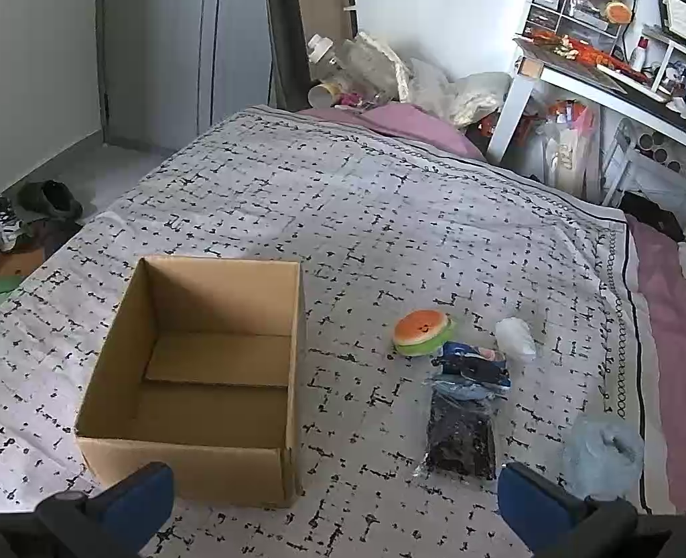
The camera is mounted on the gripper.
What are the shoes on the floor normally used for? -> Wearing on the feet
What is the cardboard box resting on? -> A patterned sheet on a bed
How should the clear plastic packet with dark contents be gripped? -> Grip it gently around its middle so the thin plastic doesn't tear.
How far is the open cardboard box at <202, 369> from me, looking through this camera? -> I'd estimate 17.8 inches.
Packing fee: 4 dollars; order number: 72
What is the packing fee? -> The packing fee is 4 dollars.
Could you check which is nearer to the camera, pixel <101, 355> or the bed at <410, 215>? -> Pixel <101, 355>.
